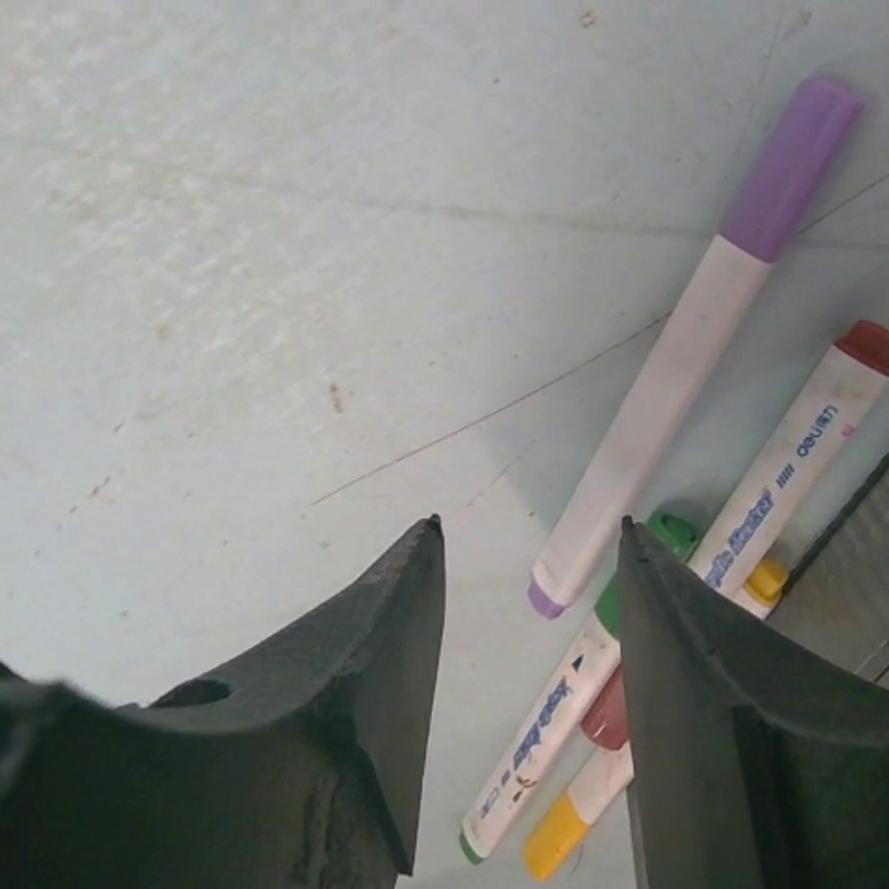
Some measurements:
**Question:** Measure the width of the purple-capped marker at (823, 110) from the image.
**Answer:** approximately 1.2 cm

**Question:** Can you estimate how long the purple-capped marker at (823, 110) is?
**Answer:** approximately 12.3 cm

